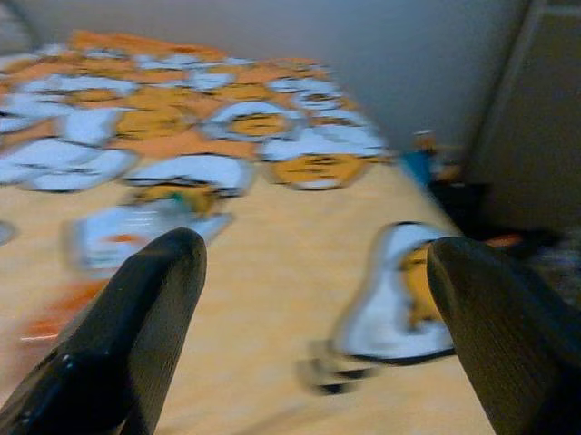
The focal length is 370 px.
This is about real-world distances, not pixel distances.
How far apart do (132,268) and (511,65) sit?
130.1 cm

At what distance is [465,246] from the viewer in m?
0.092

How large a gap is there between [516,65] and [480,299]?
4.101 ft

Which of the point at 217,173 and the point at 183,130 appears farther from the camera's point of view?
the point at 183,130

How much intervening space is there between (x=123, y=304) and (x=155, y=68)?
947 mm

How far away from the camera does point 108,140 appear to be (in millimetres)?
510

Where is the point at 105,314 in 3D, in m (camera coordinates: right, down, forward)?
(-0.031, 0.017, 0.062)

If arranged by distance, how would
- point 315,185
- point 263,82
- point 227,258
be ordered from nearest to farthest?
point 227,258 < point 315,185 < point 263,82

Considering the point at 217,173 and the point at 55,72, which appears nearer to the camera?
the point at 217,173

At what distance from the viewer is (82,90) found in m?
0.739

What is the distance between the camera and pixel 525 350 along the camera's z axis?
0.064 m

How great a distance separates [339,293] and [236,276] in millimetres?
81

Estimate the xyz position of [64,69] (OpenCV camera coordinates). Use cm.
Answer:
(-51.8, -33.8, 84.7)

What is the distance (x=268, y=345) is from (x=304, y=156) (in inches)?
11.64

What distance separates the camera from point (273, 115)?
635 mm

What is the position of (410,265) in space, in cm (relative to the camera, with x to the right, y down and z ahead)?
(10.1, 4.1, 30.8)

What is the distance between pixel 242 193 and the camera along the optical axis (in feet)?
1.297

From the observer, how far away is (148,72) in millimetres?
860

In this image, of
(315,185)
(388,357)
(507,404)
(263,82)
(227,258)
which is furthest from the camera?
(263,82)

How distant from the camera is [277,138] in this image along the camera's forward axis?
54.0cm

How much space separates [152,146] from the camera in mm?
496

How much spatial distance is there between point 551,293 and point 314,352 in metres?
0.186
